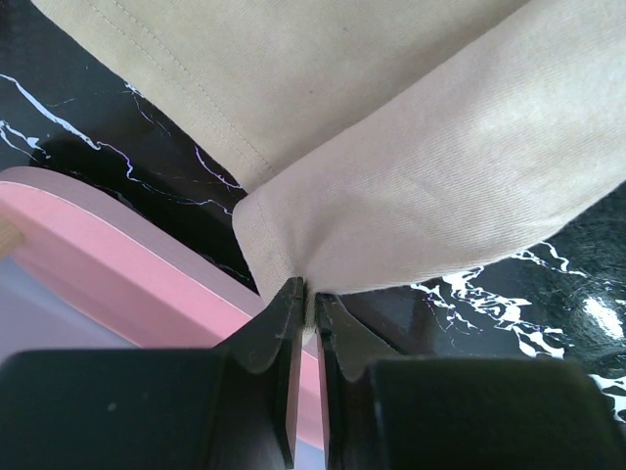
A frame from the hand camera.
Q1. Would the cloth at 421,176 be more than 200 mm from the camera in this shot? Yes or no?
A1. No

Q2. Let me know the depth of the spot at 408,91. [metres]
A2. 0.121 m

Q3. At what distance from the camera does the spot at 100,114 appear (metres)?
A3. 0.189 m

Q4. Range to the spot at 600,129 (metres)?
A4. 0.105 m

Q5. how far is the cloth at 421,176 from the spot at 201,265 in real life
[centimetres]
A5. 14.6 cm

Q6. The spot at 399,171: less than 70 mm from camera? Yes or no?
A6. No

